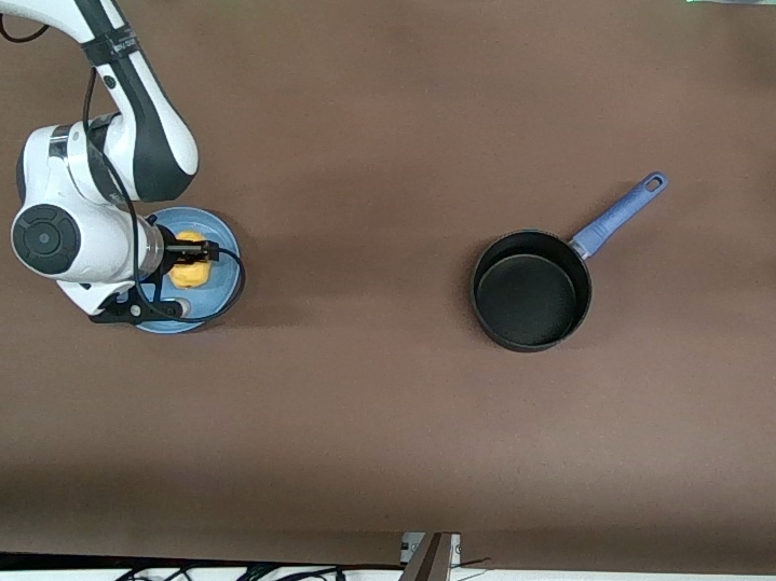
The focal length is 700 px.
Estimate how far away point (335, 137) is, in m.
1.16
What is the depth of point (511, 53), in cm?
120.8
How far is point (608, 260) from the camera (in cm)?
109.3
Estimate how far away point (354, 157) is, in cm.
114.7
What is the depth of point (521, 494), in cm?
98.3
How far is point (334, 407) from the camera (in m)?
1.02
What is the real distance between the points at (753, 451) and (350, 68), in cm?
86.7
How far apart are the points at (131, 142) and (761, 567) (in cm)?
95.8
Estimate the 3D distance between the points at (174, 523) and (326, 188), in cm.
53.2
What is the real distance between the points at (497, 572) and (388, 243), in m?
0.49
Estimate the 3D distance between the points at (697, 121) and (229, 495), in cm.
92.5
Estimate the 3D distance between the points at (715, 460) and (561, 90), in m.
0.62
